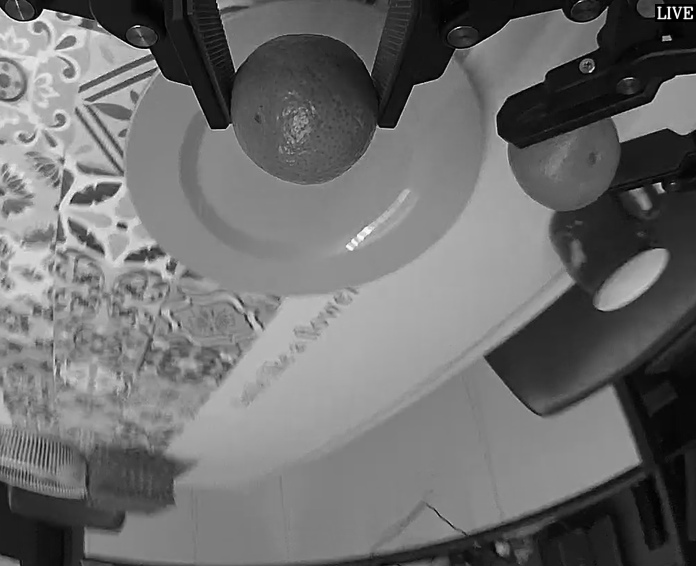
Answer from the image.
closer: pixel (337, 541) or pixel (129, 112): pixel (129, 112)
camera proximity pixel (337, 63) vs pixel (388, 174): pixel (337, 63)
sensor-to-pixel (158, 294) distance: 33.9 centimeters
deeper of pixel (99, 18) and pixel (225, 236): pixel (225, 236)
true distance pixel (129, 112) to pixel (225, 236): 10.8 centimeters
